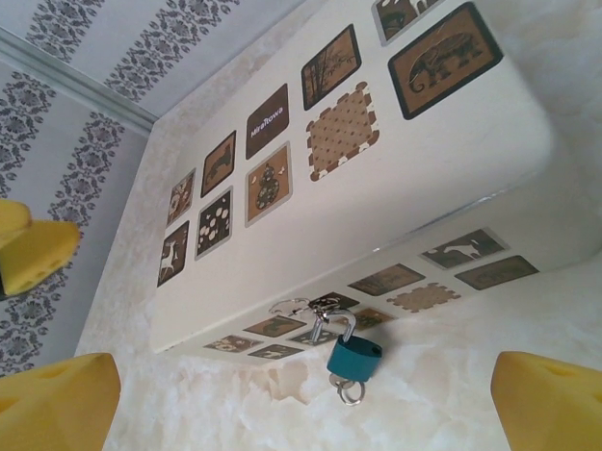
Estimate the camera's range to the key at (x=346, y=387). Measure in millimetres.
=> That's 224 mm.
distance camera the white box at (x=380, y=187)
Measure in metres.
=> Somewhere near 0.146 m.
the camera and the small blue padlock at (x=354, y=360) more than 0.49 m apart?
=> no
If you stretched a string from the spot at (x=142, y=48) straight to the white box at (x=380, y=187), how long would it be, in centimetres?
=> About 65.0 cm apart.
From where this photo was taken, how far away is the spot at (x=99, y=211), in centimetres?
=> 74.3 cm, roughly.
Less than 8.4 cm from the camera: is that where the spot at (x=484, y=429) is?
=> no
